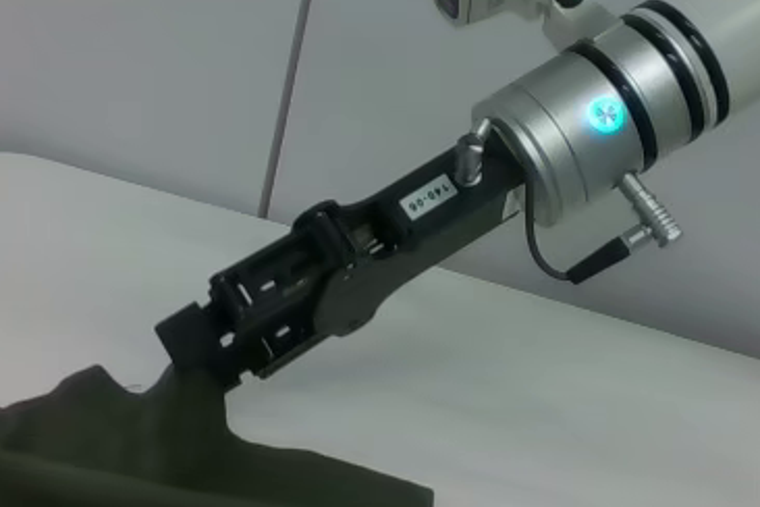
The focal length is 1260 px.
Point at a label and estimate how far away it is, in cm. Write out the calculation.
Location: (435, 190)
Endpoints: (406, 209), (451, 184)
Size in the image = √((451 − 406)² + (209 − 184)²) = 51 px
True size ≈ 2.1 cm
Distance from the camera = focal length × true size ÷ size in the image = 1260 × 2.1 ÷ 51 = 51.9 cm
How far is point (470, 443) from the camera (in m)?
0.55
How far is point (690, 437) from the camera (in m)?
0.60
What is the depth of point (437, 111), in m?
0.76
